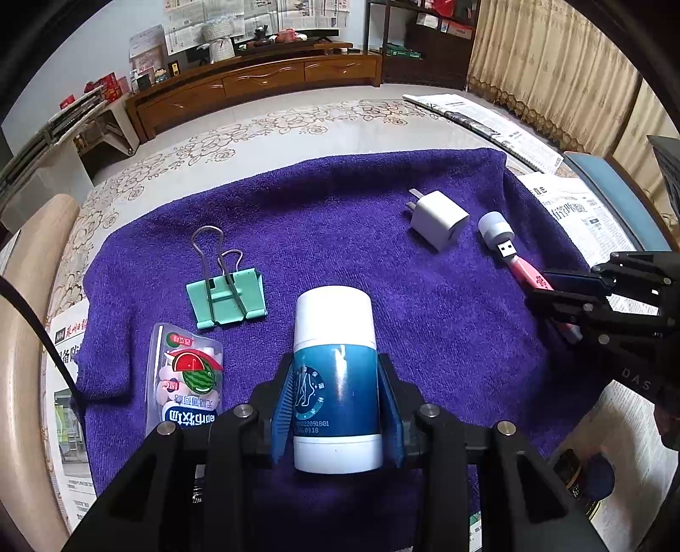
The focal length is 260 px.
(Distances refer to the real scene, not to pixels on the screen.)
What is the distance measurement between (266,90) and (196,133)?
1.897 feet

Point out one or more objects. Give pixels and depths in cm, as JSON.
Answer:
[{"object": "wooden cabinet", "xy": [259, 85], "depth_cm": 125.7}, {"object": "blue-and-white cylindrical bottle", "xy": [335, 365], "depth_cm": 9.1}, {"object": "green binder clip", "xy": [227, 297], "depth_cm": 12.9}, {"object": "watermelon-print candy pack", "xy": [185, 378], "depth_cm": 9.4}]

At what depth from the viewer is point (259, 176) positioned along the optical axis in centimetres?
15.3

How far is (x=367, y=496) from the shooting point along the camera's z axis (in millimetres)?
93

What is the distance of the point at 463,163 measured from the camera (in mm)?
180

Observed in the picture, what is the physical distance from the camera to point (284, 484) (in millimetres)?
96

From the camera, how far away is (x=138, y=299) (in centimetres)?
13.6

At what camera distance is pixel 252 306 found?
13.3 cm

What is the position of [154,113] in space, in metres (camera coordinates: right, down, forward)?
(-1.175, -1.187, 1.071)

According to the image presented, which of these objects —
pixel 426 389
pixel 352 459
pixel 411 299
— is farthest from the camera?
pixel 411 299

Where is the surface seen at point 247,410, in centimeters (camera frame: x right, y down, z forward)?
(-2.8, 3.7, 7.4)

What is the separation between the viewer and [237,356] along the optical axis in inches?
5.00

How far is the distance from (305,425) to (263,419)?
0.060 ft

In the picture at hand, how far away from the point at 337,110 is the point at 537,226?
0.955ft

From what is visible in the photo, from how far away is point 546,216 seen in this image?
0.484 ft

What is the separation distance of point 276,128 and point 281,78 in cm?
163.1

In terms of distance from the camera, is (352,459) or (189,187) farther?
(189,187)

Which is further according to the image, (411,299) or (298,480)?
(411,299)
